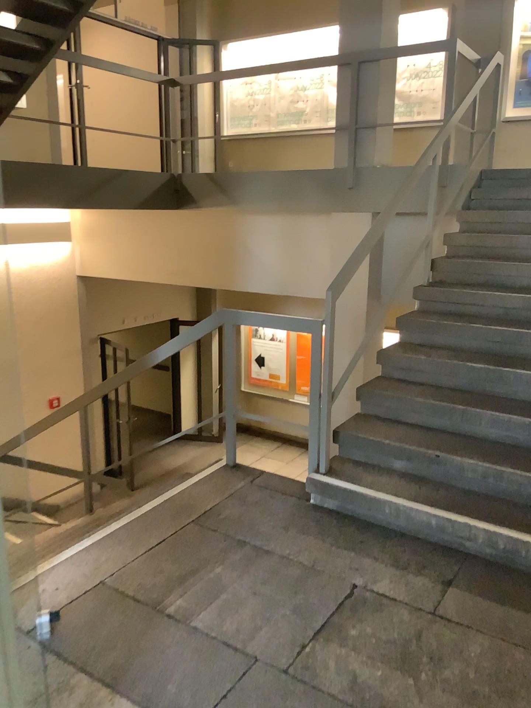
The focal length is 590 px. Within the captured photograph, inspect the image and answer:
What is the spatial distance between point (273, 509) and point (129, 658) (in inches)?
44.2

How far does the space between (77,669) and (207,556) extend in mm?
738

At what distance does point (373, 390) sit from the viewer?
11.3 ft

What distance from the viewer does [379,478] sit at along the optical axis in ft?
9.63

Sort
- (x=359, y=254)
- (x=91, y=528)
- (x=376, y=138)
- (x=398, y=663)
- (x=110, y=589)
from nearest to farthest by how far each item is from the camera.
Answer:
(x=398, y=663) < (x=110, y=589) < (x=91, y=528) < (x=359, y=254) < (x=376, y=138)

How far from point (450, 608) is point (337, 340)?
1.39 m

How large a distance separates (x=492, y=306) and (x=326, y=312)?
125cm

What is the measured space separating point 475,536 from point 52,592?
1.76m

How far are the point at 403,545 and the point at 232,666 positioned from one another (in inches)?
40.6

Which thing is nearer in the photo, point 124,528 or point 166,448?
point 124,528

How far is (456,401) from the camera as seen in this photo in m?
3.21

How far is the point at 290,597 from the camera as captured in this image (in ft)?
7.52

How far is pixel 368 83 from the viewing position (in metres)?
4.82

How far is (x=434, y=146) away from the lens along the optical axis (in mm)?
3992

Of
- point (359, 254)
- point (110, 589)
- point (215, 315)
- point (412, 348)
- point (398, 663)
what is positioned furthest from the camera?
point (412, 348)

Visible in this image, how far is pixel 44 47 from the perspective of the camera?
3.67m

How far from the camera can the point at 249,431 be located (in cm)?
349

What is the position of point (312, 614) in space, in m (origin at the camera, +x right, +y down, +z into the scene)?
(0.18, 1.00, 2.20)

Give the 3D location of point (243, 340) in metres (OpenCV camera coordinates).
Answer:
(-0.12, -0.03, 3.33)

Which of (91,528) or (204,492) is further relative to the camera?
(204,492)

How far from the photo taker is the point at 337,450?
10.3ft

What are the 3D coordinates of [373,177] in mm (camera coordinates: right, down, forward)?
(909, -1411, 4941)

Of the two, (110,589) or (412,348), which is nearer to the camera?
(110,589)
